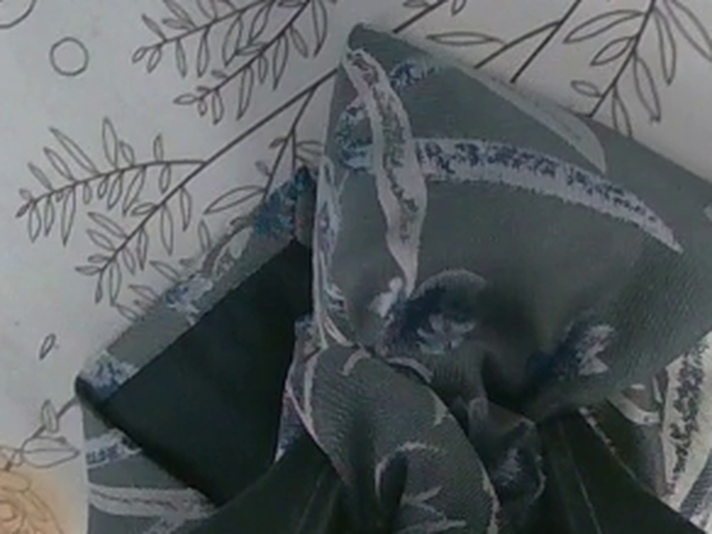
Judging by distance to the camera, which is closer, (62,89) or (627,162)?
(627,162)

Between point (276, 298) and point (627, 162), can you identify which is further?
point (276, 298)

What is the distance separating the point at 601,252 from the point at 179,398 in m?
0.071

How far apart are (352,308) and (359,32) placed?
39 millimetres

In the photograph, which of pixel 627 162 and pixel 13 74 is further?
pixel 13 74

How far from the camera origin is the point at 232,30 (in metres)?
0.152

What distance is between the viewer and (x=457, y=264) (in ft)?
0.437

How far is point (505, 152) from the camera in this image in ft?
0.449

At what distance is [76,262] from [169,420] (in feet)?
0.102

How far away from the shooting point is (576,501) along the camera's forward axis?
0.332ft

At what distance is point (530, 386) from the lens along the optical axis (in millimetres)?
133

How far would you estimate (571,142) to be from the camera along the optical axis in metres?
0.136

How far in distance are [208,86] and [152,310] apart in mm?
38

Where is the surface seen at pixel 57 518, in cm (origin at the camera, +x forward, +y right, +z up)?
(20.0, -5.4, -4.7)

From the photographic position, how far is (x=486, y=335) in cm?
13.1

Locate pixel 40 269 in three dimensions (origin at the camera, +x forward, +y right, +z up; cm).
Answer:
(17.9, -5.1, 0.0)

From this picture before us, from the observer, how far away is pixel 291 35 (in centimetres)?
14.9

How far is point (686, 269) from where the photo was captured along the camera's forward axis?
0.135 meters

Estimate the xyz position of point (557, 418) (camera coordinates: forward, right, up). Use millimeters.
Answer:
(130, 26, -19)

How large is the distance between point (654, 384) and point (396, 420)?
0.133 ft
